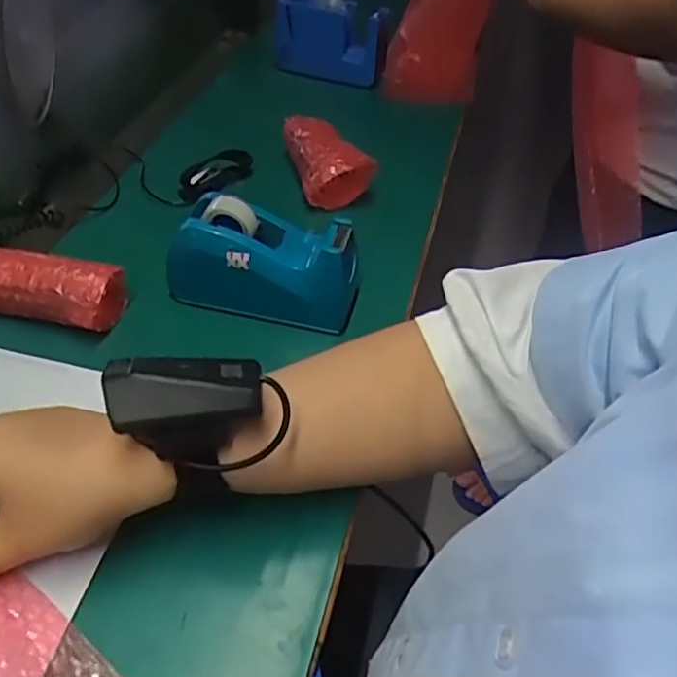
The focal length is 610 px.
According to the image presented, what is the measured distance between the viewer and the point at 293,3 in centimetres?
74.0

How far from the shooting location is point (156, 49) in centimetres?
107.4

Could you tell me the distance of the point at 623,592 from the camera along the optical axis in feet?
0.56

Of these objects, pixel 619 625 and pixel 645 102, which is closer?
pixel 619 625

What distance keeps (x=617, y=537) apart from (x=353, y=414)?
0.15 meters

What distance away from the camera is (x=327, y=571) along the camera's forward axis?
33.9 cm

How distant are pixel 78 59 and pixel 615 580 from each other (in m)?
1.13

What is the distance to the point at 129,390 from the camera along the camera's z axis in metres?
0.28

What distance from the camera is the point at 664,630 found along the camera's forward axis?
156 millimetres

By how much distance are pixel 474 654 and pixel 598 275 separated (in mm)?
180

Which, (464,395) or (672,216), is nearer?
(464,395)

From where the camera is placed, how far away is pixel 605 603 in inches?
6.79

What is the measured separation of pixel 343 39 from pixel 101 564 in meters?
0.65

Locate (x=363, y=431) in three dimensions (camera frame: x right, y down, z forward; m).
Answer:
(0.013, 0.048, 0.312)

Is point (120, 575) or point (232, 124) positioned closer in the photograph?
point (120, 575)

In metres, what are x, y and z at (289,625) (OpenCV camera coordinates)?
(-0.026, 0.152, 0.317)

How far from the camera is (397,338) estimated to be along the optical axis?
13.58 inches

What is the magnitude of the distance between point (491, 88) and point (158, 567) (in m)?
0.83

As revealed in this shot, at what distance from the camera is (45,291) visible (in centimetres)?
43.1

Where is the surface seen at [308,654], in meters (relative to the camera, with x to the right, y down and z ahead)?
(-0.015, 0.162, 0.309)

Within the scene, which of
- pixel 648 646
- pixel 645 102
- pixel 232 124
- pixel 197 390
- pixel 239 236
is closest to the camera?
pixel 648 646

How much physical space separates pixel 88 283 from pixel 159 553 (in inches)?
7.90

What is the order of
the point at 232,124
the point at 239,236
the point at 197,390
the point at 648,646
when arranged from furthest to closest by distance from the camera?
the point at 232,124 > the point at 239,236 > the point at 197,390 > the point at 648,646
